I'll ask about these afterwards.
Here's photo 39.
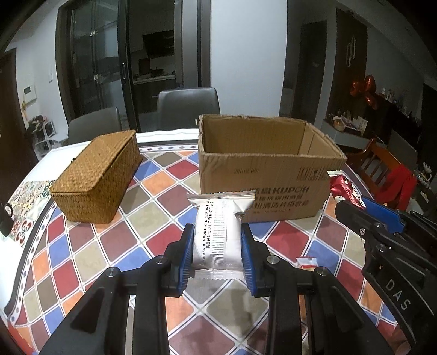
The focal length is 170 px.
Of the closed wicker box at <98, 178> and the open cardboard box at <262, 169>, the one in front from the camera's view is the open cardboard box.
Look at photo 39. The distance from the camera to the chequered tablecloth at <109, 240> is 26.2 cm.
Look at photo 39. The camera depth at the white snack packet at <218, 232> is 10.1 cm.
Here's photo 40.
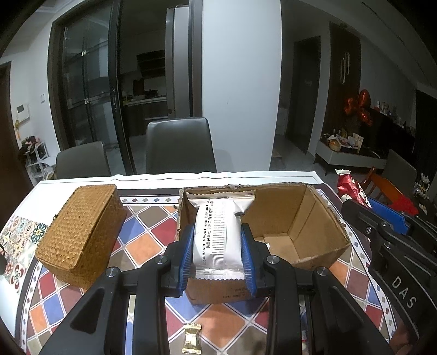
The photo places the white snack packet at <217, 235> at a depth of 10.1 cm.
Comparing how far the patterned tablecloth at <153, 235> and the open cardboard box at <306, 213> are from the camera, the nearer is the open cardboard box.
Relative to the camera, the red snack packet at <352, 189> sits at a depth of 10.7 cm.
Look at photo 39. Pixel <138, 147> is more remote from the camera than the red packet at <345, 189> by 32.5 cm.
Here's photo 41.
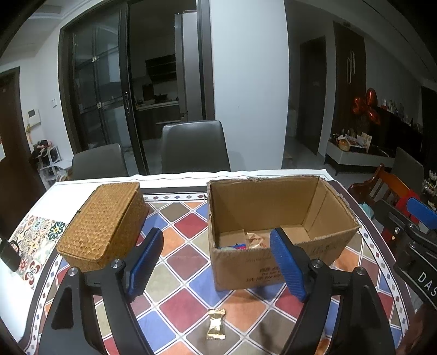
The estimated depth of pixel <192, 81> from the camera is 119.8 cm.
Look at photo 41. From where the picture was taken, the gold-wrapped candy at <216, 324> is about 20.7 cm away.
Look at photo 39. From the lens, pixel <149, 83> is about 270.1 cm away.
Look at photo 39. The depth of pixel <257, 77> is 110.2 cm.
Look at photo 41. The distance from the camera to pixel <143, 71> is 261.3 cm.
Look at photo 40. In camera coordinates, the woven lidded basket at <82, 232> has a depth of 24.4 cm.
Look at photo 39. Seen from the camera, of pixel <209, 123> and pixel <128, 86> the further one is pixel <128, 86>.
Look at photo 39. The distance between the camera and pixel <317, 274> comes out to 6.1 cm.
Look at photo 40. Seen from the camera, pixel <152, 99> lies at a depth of 277.3 cm.
